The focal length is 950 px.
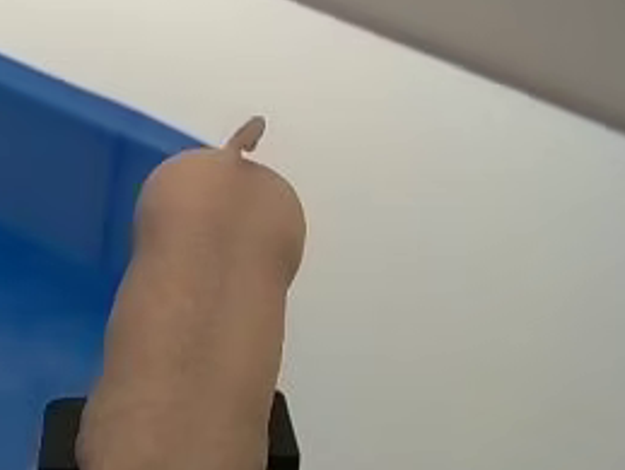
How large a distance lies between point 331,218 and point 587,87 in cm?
18.3

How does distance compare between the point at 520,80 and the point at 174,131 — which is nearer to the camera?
the point at 174,131

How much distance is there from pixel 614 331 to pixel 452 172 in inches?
3.96

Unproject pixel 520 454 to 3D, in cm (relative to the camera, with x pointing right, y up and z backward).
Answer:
(6.9, -7.5, -34.9)

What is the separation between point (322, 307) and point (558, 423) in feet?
0.303

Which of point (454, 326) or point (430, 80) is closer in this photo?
point (454, 326)

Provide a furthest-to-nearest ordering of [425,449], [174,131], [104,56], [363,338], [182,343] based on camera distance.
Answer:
[104,56] → [363,338] → [425,449] → [174,131] → [182,343]

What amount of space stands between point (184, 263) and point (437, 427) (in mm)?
211

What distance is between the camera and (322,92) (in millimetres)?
481

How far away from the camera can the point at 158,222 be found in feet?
0.526

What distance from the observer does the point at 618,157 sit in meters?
0.498

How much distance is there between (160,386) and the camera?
148 millimetres

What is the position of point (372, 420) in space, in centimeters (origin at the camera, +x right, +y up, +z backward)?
(2.0, -6.4, -34.2)

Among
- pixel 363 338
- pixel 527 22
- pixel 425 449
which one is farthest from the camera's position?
pixel 527 22

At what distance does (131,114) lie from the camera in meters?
0.317

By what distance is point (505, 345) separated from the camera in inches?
15.13

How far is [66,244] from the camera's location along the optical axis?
348mm

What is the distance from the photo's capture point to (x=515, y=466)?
0.345m

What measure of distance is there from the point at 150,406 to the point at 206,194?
0.037 m

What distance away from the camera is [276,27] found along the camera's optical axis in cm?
51.6

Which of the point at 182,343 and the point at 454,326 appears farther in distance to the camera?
the point at 454,326

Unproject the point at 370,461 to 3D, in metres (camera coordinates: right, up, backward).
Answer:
(0.018, -0.075, -0.329)
